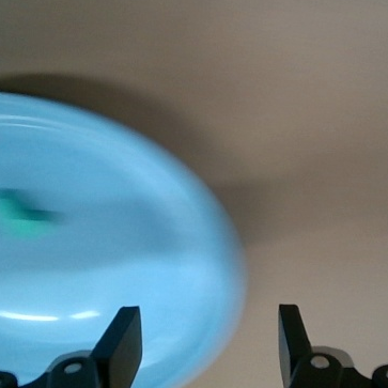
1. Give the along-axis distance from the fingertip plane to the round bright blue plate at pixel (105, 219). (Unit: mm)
Roughly 36 millimeters.
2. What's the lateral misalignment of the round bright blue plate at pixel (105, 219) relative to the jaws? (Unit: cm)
Left: 5.2 centimeters.
